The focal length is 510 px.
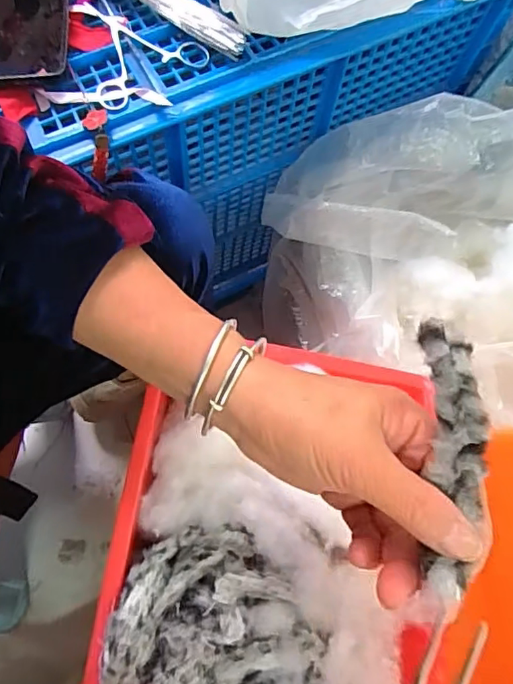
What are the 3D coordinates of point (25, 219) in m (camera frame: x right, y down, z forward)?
(-0.149, -0.079, 0.301)

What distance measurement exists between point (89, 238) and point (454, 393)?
0.714 ft

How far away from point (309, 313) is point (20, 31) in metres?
0.494

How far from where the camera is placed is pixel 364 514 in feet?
1.007

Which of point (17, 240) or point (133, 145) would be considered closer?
point (17, 240)

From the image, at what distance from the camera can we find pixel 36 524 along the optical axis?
0.798m

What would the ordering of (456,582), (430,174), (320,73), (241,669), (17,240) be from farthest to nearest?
(430,174) → (320,73) → (241,669) → (17,240) → (456,582)

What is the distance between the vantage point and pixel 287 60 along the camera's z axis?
0.446 metres

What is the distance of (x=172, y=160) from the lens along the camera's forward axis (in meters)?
0.493

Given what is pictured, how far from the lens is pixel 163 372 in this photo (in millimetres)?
307

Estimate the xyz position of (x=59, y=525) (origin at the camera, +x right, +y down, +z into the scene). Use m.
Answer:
(-0.305, 0.268, 0.799)

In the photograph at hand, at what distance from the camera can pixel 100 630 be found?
1.256 feet

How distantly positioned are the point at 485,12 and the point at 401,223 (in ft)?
0.777

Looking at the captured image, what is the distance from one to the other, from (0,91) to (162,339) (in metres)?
0.294

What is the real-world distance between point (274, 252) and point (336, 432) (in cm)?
39.0

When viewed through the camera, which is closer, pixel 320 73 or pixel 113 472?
pixel 320 73

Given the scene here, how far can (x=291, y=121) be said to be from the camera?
532mm

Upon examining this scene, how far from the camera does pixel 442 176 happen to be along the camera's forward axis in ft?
1.749

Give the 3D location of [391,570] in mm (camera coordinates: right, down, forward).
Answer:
(58, 100, 273)

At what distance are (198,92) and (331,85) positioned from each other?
0.159m

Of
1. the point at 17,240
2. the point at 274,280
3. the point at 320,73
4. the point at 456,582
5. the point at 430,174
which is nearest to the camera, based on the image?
the point at 456,582

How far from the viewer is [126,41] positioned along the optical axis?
43.4 cm
